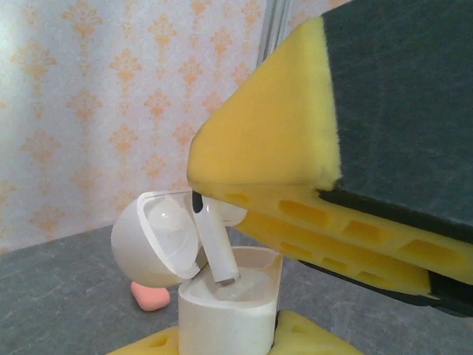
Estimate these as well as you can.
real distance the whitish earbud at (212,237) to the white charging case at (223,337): 2 centimeters
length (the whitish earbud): 2 centimeters
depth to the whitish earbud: 8 centimeters
